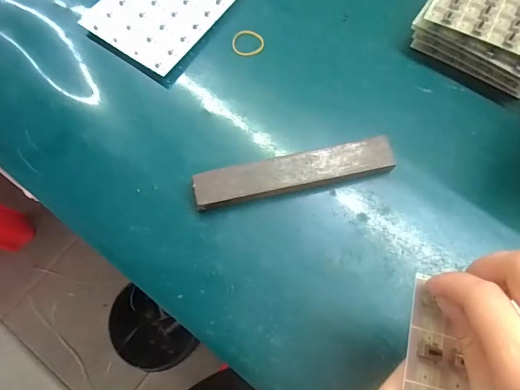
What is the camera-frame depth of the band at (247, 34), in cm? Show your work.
Edge pixels: (231, 43), (264, 43)
Actual size across the view ≈ 3.7 cm
Size in pixels = 264 − 231 = 33 px
Focal length ≈ 370 px
Distance = focal length × actual size / size in pixels = 370 × 3.7 / 33 = 41.5 cm
